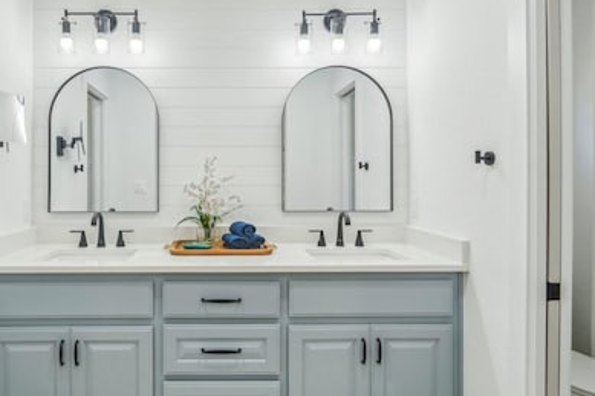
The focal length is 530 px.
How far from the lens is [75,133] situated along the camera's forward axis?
9.13 feet

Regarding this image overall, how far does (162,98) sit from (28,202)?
930mm

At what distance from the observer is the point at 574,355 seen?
1974 mm

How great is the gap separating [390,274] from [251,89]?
127 centimetres

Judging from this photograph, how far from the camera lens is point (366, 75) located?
3037mm

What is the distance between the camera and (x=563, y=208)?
1.95 m

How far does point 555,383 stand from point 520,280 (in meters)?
0.36

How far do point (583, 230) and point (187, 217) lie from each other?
182cm

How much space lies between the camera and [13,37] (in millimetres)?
2429

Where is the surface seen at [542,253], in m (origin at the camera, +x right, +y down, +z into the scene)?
(0.82, 0.18, 1.97)

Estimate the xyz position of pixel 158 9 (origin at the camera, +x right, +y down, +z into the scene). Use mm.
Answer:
(-779, -1055, 2826)

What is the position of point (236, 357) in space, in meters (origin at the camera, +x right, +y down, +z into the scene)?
(-0.28, 0.69, 2.33)

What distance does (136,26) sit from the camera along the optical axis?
270 cm

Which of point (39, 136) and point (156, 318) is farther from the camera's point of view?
point (39, 136)

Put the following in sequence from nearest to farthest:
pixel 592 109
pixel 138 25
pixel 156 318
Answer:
1. pixel 592 109
2. pixel 156 318
3. pixel 138 25

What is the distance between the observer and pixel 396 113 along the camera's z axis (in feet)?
10.1

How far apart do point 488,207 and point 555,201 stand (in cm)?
30

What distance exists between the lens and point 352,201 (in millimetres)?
3057

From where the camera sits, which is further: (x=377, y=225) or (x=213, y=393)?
(x=377, y=225)

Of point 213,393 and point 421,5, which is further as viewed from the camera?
point 421,5

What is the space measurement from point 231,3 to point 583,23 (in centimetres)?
172

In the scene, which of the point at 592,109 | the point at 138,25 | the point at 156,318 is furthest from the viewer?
the point at 138,25

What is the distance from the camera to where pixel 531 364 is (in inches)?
78.4
